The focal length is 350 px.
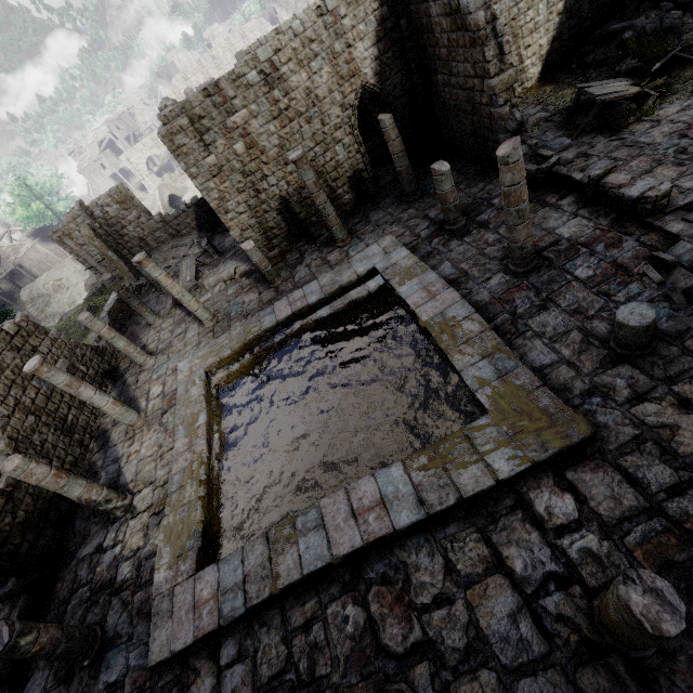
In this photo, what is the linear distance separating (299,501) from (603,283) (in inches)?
351

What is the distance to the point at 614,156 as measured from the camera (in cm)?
1077

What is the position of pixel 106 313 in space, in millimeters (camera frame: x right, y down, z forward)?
(-13303, -1832, 19219)

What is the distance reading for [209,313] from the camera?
1529 centimetres

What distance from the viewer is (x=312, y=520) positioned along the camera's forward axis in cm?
729

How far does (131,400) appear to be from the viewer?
47.7 ft

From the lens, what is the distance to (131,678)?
7.42m

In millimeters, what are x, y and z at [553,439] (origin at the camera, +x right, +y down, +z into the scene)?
(3740, 1670, 6250)

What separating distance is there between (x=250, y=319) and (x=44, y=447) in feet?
27.5

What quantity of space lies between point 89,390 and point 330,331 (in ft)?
27.8

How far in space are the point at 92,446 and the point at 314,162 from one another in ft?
49.1

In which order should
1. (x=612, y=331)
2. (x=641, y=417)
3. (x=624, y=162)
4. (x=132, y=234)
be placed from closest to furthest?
1. (x=641, y=417)
2. (x=612, y=331)
3. (x=624, y=162)
4. (x=132, y=234)

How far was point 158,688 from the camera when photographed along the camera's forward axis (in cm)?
705

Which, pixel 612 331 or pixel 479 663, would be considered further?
pixel 612 331

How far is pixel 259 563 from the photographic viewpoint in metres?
7.26

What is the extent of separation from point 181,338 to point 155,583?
415 inches

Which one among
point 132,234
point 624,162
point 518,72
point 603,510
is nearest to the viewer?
point 603,510

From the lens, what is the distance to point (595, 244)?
29.2 ft

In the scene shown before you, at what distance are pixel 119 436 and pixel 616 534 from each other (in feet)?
49.7

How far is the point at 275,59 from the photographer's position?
12.9 meters

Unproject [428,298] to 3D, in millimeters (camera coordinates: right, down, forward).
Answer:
(2352, -1386, 9969)

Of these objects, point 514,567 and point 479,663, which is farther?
point 514,567

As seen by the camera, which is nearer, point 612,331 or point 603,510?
point 603,510
